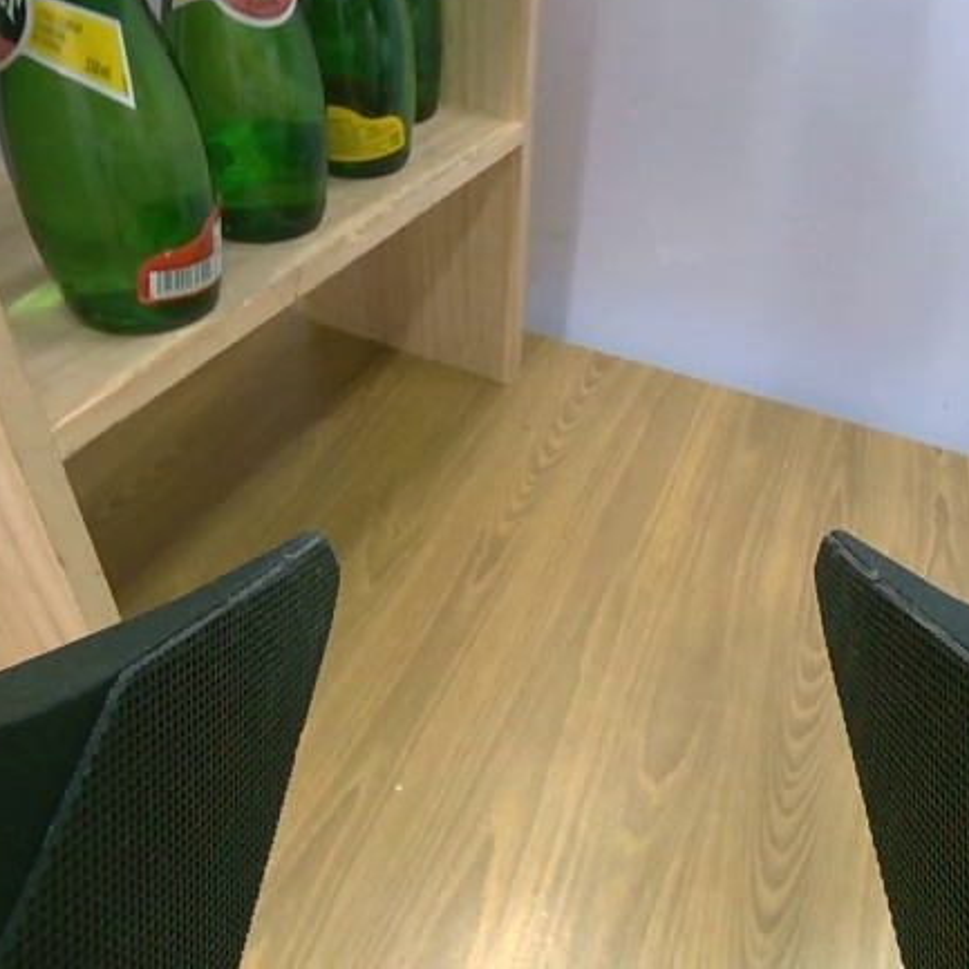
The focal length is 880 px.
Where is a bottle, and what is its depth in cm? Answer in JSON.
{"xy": [101, 142], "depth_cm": 29.9}
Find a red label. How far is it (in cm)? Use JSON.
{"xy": [182, 274], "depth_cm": 34.1}
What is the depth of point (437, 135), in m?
0.547
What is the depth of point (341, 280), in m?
0.718
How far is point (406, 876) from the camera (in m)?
0.407
